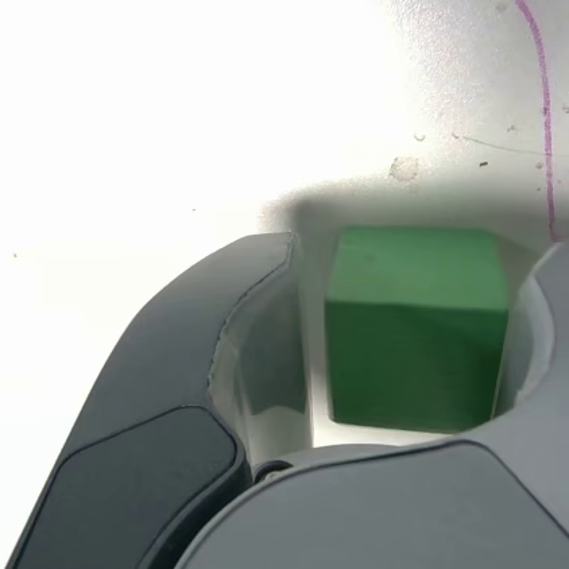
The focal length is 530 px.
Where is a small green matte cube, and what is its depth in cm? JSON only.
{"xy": [411, 326], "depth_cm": 11.3}
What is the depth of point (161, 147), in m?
0.151
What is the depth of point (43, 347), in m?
0.206
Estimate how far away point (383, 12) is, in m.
0.122
